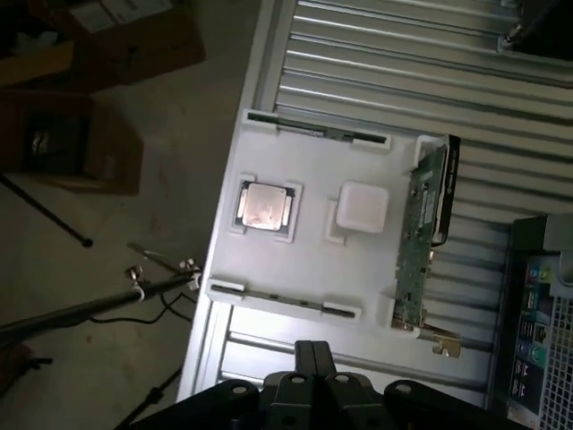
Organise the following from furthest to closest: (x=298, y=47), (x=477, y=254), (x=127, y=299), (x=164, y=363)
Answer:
(x=164, y=363) > (x=127, y=299) > (x=298, y=47) > (x=477, y=254)

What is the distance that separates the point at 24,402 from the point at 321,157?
142.7 cm

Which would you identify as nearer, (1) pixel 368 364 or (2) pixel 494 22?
(1) pixel 368 364

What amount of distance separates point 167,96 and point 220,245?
1.093 metres

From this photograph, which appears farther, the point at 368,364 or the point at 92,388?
the point at 92,388

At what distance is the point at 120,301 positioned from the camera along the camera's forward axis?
469 millimetres

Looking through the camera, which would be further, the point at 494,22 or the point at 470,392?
the point at 494,22

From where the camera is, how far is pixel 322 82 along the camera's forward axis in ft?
1.221

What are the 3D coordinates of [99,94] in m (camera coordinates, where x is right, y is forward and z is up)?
(-0.684, 1.284, 0.459)

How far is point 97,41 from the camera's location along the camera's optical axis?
1039 millimetres

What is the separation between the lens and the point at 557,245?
10.93 inches

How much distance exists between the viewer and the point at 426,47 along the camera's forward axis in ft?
1.218

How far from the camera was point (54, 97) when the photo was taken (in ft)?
3.007

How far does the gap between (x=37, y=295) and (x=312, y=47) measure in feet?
4.313

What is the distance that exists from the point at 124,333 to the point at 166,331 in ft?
0.486

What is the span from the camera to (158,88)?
127.5 centimetres

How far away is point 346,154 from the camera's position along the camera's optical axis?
356 mm

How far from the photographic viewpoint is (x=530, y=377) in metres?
0.299

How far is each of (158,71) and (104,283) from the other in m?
0.773

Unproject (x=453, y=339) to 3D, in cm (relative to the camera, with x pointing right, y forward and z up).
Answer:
(10.9, 22.8, -7.8)

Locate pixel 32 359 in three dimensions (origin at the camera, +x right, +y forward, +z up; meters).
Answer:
(-0.873, 1.202, -0.485)

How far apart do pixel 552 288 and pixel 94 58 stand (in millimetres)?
1300

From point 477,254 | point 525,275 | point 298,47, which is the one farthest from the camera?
point 298,47
